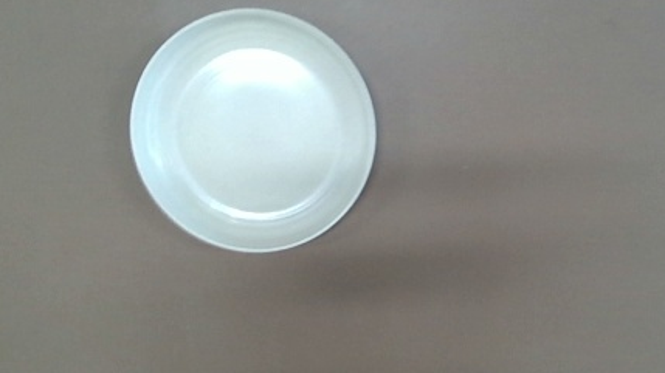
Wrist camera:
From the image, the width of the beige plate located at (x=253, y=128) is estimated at 19.8 cm.
